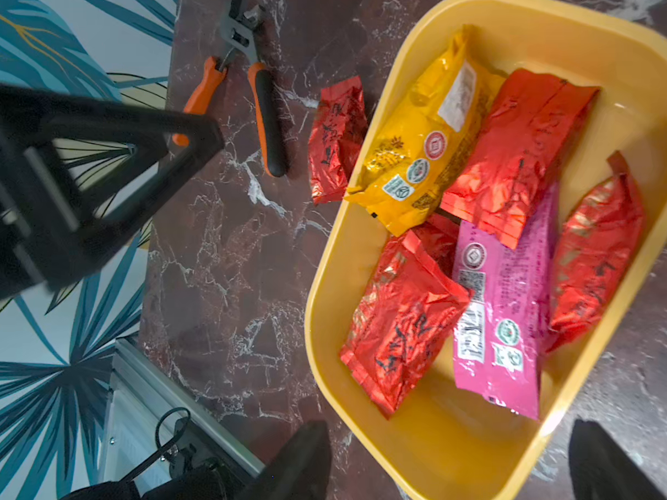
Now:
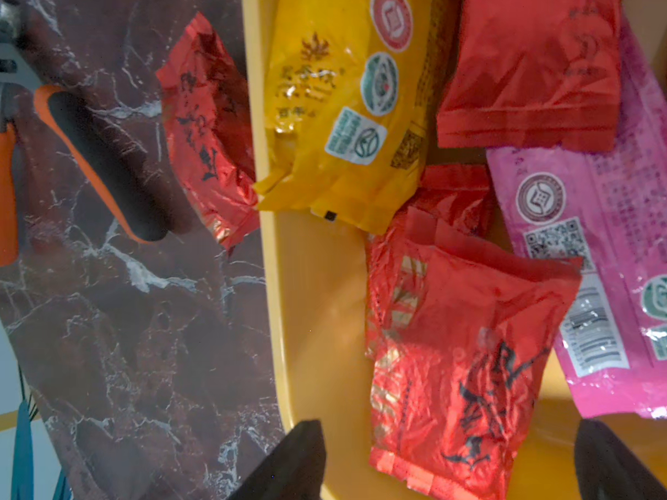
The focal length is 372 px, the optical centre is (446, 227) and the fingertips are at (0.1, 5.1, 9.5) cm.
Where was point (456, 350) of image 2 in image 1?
[401, 306]
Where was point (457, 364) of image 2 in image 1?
[399, 313]
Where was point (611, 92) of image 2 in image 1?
[521, 222]
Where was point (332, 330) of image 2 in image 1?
[350, 275]
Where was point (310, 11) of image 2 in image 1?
[402, 128]
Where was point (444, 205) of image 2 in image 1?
[434, 237]
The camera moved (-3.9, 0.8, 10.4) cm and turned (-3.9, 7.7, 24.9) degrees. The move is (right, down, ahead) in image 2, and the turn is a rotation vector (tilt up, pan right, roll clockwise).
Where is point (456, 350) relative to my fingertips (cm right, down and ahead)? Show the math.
Match in image 1: (401, 306)
Lens distortion: small
Without the rotation = (401, 306) rotated by (3.9, -7.7, -24.9) degrees = (384, 304)
Parallax in x = 384 − 456 = -72 px
Pixels from centre = 384 − 446 = -62 px
Depth = (focal length × move right − pixels from centre × move ahead) ÷ parallax = (372 × (-3.9) − (-62) × 10.4) ÷ (-72) = (-1450.8 − (-644.8)) ÷ (-72) = -806 ÷ (-72) = 11.2 cm
Right of the camera ≈ 0.3 cm
Down from the camera ≈ 3.5 cm
From the fingertips = (right, down, depth) − fingertips = (0.3, 3.5, 11.2) − (0.1, 5.1, 9.5) = (0.2, -1.6, 1.7) cm
Between the fingers? no
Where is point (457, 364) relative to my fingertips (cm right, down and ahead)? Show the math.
Match in image 1: (399, 313)
Lens distortion: small
Without the rotation = (399, 313) rotated by (3.9, -7.7, -24.9) degrees = (386, 311)
Parallax in x = 386 − 457 = -71 px
Pixels from centre = 386 − 446 = -60 px
Depth = (focal length × move right − pixels from centre × move ahead) ÷ parallax = (372 × (-3.9) − (-60) × 10.4) ÷ (-71) = (-1450.8 − (-624)) ÷ (-71) = -826.8 ÷ (-71) = 11.6 cm
Right of the camera ≈ 0.4 cm
Down from the camera ≈ 4.0 cm
From the fingertips = (right, down, depth) − fingertips = (0.4, 4.0, 11.6) − (0.1, 5.1, 9.5) = (0.3, -1.1, 2.1) cm
Between the fingers? no
